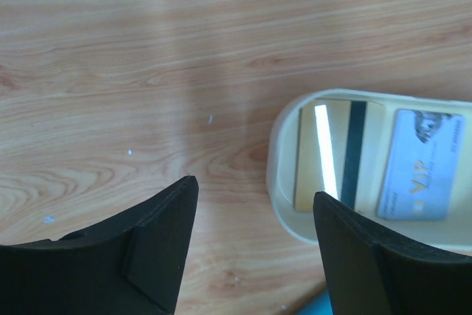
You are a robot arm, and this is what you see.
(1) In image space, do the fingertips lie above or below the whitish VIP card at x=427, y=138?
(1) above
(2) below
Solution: 2
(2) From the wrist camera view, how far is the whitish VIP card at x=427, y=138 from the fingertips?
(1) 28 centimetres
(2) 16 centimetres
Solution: 2
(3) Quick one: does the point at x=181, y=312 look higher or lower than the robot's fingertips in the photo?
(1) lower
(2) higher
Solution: 1
